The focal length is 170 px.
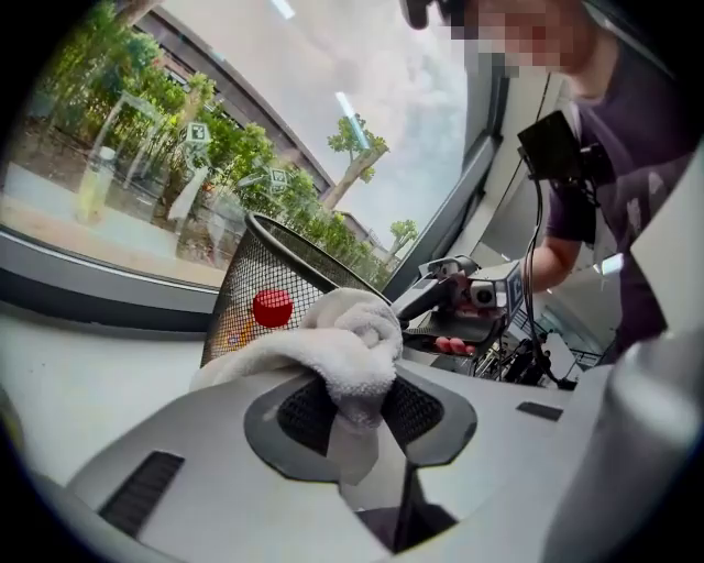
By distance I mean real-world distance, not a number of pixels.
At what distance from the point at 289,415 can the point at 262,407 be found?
1.3cm

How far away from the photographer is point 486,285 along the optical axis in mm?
158

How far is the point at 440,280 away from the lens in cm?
20.3

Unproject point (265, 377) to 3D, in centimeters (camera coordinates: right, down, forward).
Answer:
(-4.1, 4.6, 6.6)

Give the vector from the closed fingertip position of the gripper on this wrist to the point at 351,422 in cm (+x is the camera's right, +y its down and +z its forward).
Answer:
(-1.0, 3.1, -3.0)

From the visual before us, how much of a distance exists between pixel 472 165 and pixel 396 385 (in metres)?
1.456

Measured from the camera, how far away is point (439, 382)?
6.4 cm

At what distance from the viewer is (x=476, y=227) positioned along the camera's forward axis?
150.7 centimetres

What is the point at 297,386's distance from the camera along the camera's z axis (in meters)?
0.063

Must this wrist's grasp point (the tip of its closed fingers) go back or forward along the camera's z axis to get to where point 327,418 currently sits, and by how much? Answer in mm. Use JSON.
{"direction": "back", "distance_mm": 33}

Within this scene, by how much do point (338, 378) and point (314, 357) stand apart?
0.015 metres

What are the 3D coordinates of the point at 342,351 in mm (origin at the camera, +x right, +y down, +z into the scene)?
(-6, 36, 78)

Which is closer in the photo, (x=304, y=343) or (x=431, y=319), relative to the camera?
(x=304, y=343)

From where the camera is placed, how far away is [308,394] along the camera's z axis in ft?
0.215

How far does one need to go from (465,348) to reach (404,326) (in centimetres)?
7.3

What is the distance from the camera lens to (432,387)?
2.37 inches

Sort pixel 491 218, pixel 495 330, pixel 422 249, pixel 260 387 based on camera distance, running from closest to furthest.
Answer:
pixel 260 387 → pixel 495 330 → pixel 422 249 → pixel 491 218

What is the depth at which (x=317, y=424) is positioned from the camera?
7.0 cm

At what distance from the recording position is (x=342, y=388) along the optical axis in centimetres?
7.2

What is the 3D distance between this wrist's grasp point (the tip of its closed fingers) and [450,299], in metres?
0.156

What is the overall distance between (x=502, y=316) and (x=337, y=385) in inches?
7.87

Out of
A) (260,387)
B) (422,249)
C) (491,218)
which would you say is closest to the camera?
(260,387)

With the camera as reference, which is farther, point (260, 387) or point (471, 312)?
point (471, 312)

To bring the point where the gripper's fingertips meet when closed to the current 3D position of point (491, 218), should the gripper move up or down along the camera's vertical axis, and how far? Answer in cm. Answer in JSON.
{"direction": "up", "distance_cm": 73.1}

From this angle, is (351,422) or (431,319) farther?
(431,319)

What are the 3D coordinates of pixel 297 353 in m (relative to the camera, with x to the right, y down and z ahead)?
(-0.028, 0.036, 0.075)

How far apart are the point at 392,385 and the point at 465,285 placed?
177 millimetres
